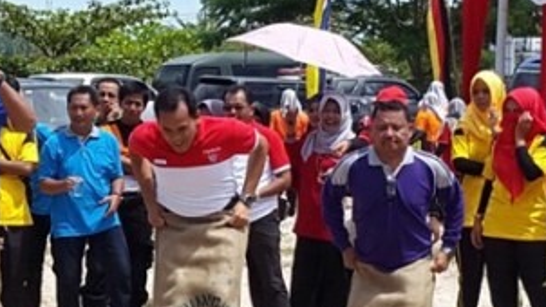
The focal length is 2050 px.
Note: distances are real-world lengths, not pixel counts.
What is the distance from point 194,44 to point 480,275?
1352 inches

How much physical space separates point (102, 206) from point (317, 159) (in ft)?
5.31

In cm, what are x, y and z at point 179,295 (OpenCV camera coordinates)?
(-44, 68, 973)

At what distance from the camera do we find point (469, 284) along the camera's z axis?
1331 cm

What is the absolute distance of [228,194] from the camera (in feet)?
32.4

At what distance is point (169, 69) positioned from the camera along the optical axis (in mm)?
34837

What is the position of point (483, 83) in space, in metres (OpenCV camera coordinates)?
(1.33, -0.44, 13.04)

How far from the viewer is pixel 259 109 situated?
1528 cm

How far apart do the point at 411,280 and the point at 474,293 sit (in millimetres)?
3213

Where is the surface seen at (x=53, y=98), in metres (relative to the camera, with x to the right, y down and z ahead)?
(-2.41, -0.61, 22.38)

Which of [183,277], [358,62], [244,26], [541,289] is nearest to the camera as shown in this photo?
[183,277]

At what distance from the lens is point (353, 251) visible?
10347 mm

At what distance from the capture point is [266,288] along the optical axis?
13.0m

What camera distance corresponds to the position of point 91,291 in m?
14.2

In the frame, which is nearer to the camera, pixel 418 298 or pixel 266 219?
pixel 418 298

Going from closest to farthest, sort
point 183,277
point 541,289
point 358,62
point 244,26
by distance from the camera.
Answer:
1. point 183,277
2. point 541,289
3. point 358,62
4. point 244,26

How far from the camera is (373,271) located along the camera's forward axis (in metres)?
10.3

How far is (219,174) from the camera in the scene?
986cm

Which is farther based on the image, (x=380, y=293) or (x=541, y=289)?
(x=541, y=289)

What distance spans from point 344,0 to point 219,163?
34.6 metres

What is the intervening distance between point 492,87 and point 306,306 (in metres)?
2.11

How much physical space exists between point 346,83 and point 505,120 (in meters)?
17.6

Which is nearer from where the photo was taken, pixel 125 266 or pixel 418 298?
pixel 418 298
